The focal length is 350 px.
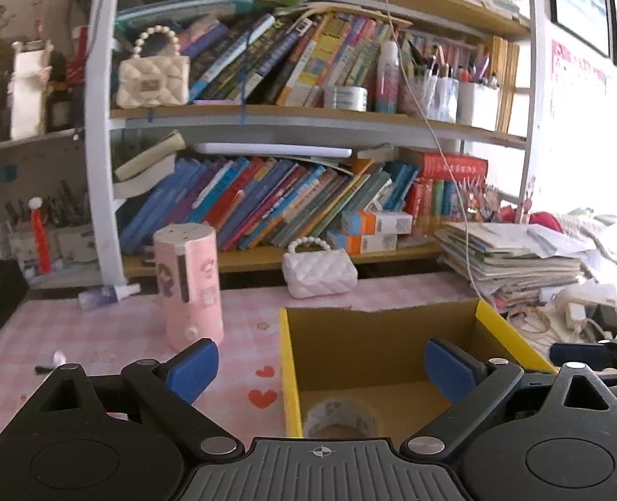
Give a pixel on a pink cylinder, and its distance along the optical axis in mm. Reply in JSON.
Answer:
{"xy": [190, 285], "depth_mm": 420}

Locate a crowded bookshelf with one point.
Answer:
[275, 120]

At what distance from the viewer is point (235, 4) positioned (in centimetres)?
51.4

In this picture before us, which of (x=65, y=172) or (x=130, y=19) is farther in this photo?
(x=65, y=172)

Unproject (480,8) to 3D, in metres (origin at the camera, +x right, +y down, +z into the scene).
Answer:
(0.379, -0.552, 0.592)

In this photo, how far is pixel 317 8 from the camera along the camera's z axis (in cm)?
58.3

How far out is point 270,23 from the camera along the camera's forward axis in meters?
0.567

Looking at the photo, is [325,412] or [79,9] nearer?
[325,412]

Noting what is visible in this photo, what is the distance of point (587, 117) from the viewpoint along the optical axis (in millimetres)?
1140

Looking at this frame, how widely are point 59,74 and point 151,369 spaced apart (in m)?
0.752

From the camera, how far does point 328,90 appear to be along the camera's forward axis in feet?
2.045

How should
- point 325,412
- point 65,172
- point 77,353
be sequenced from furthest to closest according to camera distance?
point 65,172
point 77,353
point 325,412

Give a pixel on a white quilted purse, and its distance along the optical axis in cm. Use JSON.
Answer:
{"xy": [320, 273], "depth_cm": 62.0}

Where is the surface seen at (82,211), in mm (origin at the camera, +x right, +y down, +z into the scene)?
(-536, -93, 714)

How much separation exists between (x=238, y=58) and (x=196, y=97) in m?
0.106

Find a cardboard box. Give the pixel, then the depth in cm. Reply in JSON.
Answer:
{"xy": [503, 333], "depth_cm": 33.6}

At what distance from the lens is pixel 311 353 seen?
1.250 feet

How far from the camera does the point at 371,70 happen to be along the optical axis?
666mm

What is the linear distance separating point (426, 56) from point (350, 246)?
0.448 m

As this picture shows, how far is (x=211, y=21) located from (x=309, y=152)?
327 millimetres

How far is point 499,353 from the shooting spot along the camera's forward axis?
0.337 meters
